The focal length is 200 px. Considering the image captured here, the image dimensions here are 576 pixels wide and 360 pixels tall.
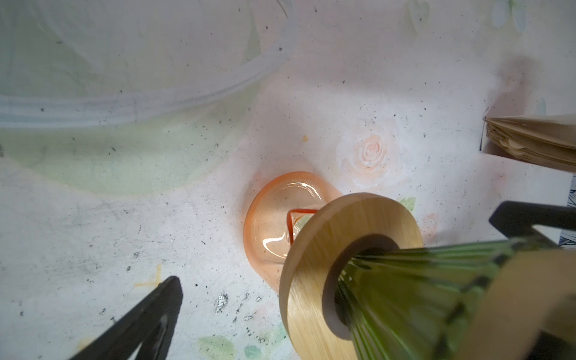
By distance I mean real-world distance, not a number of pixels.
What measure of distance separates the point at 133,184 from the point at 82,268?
0.069 m

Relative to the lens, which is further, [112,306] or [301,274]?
[112,306]

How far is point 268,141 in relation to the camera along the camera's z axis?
0.624 ft

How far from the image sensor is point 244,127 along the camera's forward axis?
7.13 inches

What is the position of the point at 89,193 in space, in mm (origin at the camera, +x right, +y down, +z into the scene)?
(-141, 14, 148)

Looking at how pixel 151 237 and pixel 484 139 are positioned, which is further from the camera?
pixel 484 139

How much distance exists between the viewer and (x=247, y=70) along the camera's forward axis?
0.578 feet

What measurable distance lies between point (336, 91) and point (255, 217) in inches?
5.67

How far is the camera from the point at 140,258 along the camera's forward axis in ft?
0.541

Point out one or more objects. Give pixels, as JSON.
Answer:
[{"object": "green ribbed glass dripper", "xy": [405, 281]}]

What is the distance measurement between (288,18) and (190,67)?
3.83 inches

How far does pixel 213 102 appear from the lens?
0.170 meters

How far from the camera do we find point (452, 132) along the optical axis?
28.0 cm

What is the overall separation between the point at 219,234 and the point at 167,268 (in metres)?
0.049

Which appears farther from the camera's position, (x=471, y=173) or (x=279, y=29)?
(x=471, y=173)

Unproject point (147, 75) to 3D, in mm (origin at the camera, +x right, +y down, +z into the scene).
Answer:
(-100, -69, 152)

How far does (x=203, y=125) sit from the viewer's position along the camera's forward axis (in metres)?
0.169

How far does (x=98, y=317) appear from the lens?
0.525 feet
